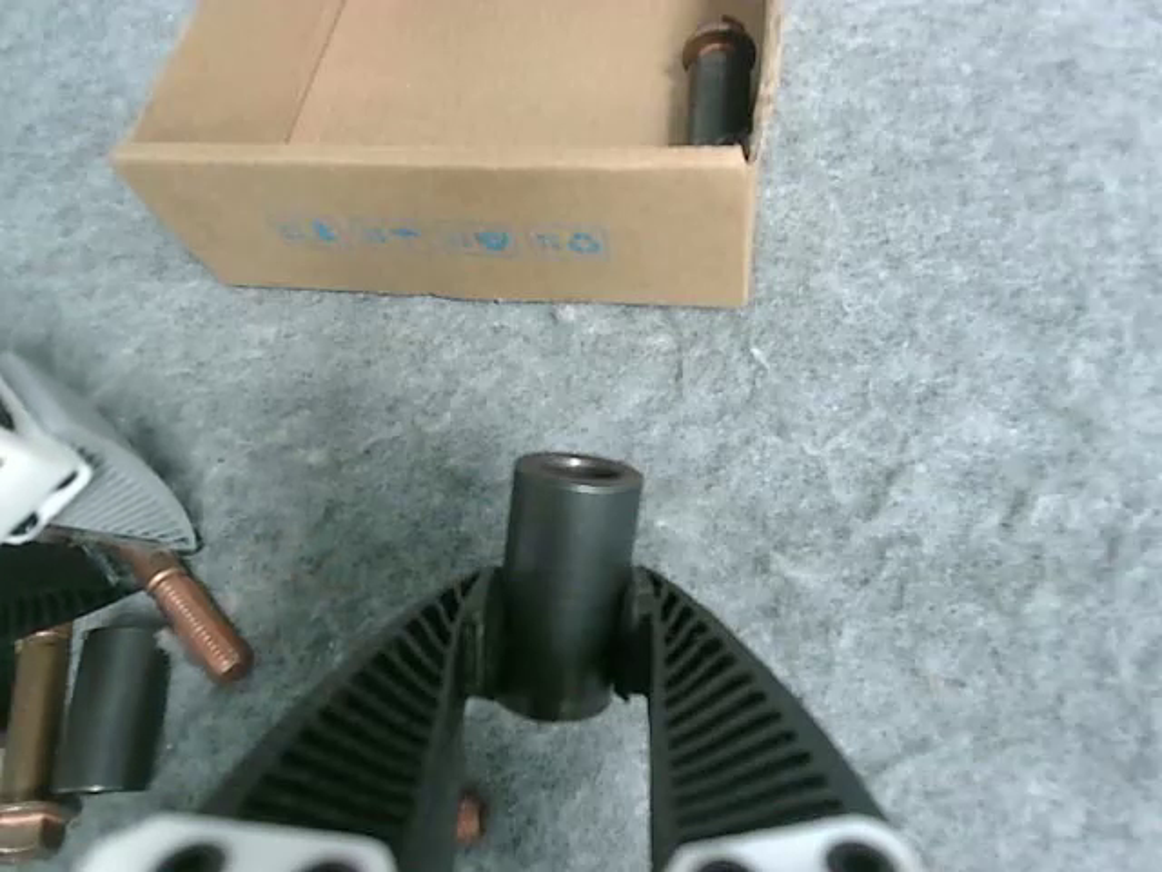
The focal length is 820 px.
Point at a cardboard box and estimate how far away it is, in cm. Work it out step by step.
Location: (456, 238)
Edge pixels: (115, 153), (758, 153)
Size in pixels = 758 - 115 = 643 px
True size ≈ 14.9 cm
Depth = focal length × true size / size in pixels = 820 × 14.9 / 643 = 19.0 cm
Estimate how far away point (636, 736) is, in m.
0.166
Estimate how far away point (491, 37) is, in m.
0.266
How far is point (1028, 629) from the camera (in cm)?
16.3
